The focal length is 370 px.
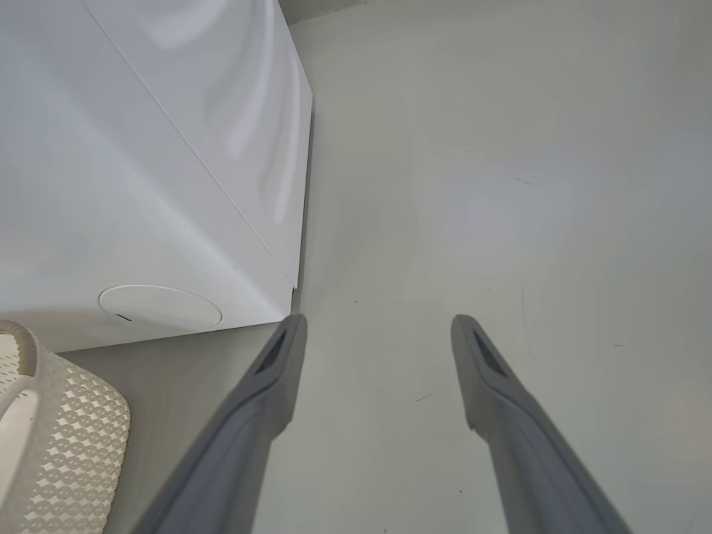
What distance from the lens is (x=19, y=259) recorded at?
26.4cm

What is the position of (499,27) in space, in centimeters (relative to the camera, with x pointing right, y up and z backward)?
(22.5, 37.6, -55.5)

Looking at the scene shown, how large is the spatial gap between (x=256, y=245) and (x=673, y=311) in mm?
353

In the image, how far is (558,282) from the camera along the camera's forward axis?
0.33 meters

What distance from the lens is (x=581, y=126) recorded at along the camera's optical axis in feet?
1.34

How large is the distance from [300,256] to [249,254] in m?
0.13

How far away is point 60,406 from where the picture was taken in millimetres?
296

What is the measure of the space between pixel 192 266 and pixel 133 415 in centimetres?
22.2

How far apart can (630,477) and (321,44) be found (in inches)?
29.99

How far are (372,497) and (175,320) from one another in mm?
239

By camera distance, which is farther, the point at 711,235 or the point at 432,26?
the point at 432,26

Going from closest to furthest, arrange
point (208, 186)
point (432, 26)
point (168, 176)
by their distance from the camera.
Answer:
point (168, 176) < point (208, 186) < point (432, 26)

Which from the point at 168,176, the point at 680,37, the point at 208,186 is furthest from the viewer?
the point at 680,37

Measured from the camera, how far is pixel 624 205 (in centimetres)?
34.7

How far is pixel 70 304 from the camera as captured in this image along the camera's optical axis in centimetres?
32.7

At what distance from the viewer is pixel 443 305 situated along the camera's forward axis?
1.144 feet

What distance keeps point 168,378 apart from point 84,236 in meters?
0.21

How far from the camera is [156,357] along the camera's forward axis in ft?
1.36

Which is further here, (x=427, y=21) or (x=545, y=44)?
(x=427, y=21)

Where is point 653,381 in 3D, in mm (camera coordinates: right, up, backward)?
(228, -88, -267)

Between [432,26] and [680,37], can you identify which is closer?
[680,37]

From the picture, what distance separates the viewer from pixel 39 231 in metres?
0.24

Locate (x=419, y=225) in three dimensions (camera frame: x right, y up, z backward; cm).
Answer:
(7.1, 4.6, -40.4)
